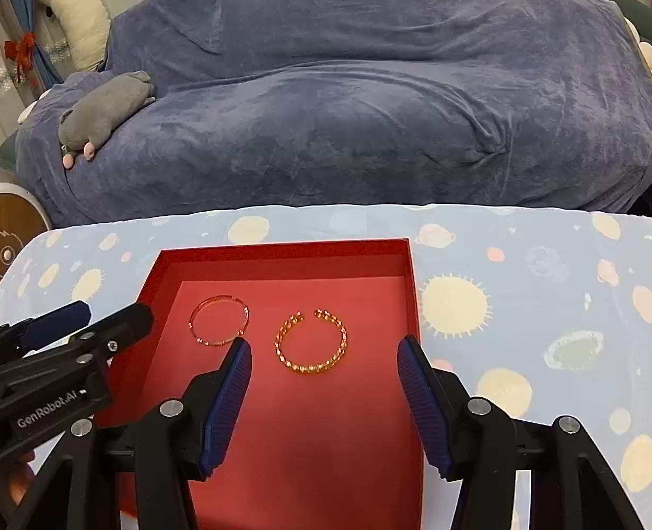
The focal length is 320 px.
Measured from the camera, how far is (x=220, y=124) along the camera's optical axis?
2.496 feet

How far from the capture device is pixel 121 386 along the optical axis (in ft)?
0.737

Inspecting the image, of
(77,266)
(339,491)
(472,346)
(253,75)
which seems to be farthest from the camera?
(253,75)

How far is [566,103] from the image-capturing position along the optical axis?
0.602 metres

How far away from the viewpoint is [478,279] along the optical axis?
0.281 m

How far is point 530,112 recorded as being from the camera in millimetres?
613

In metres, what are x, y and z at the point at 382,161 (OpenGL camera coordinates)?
(0.135, 0.245, -0.734)

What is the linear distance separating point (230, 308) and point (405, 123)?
592 mm

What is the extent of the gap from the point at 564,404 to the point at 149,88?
4.834ft

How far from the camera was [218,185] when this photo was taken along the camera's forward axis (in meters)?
0.809

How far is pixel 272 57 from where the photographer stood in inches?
37.14

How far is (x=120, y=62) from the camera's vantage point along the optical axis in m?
1.070

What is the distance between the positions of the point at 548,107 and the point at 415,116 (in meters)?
0.371

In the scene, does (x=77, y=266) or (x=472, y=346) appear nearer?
(x=472, y=346)

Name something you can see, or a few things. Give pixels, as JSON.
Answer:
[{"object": "red tray", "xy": [410, 311]}]

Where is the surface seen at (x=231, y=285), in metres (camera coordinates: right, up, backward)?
(-0.095, -0.021, -0.317)

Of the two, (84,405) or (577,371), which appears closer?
(84,405)

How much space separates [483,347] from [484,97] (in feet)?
2.278
